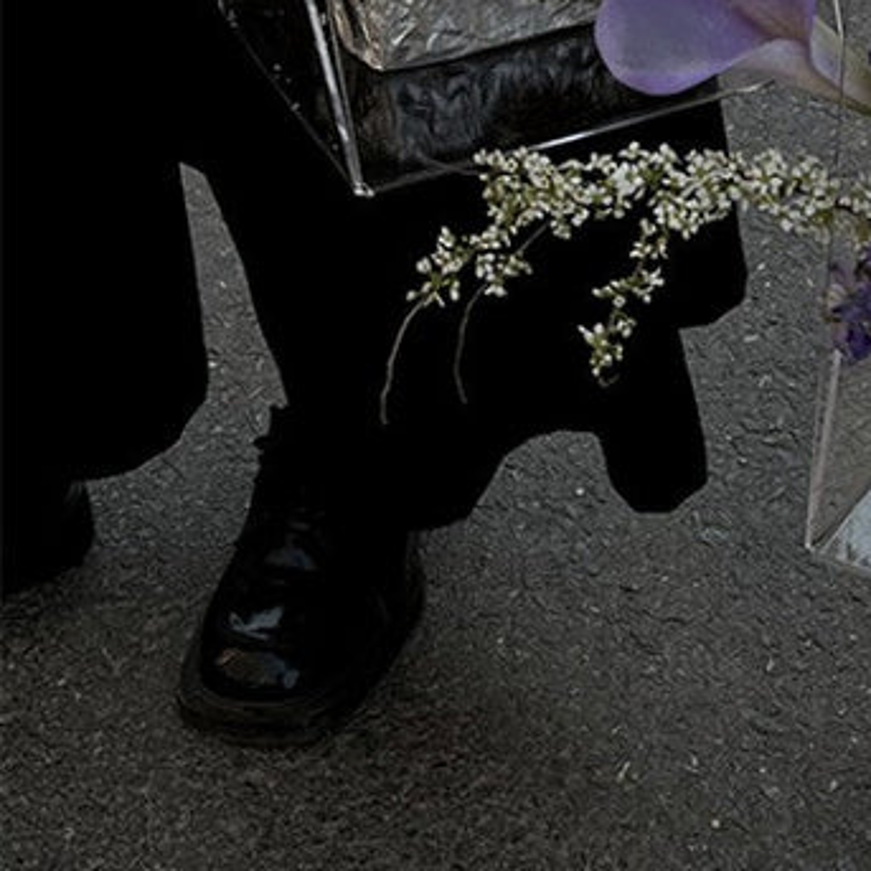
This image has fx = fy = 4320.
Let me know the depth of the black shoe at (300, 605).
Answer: 182.6 cm
